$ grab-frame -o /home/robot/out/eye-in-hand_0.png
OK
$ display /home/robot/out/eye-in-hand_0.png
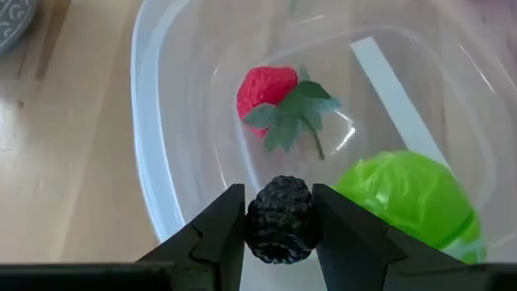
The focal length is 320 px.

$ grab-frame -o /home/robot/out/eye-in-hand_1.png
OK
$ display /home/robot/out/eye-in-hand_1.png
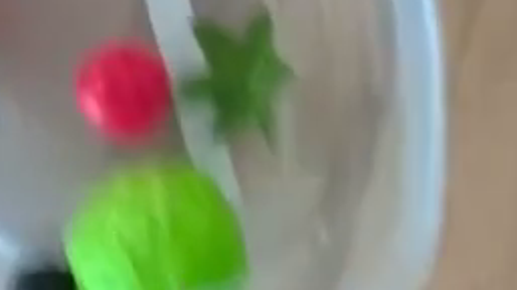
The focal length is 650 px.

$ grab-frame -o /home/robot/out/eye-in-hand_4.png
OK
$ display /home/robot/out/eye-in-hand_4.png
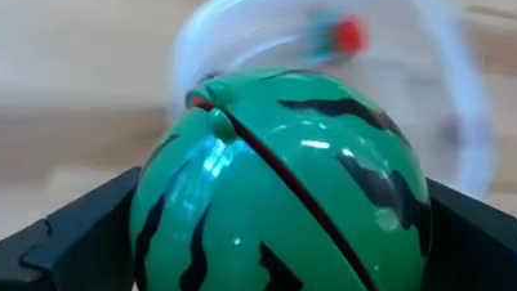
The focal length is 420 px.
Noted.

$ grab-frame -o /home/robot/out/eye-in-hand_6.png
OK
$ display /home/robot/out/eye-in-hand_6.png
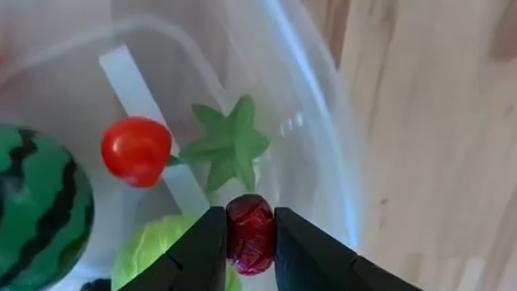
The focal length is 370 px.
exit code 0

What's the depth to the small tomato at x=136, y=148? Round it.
12 centimeters.
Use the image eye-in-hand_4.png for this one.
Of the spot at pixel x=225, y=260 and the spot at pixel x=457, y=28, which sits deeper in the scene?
The spot at pixel x=457, y=28.
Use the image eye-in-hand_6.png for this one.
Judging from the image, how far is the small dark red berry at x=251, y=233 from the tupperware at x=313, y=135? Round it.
7 centimeters.
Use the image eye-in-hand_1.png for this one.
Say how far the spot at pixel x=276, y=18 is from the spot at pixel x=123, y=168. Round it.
7 centimeters.
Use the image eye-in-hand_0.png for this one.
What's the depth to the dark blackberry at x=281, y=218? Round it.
9 centimeters.
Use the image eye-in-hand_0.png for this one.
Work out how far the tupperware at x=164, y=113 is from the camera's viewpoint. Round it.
17 centimeters.
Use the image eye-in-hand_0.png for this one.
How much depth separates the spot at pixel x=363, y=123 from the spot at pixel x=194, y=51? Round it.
3 centimeters.
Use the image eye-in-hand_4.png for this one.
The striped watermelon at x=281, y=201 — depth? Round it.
7 centimeters.
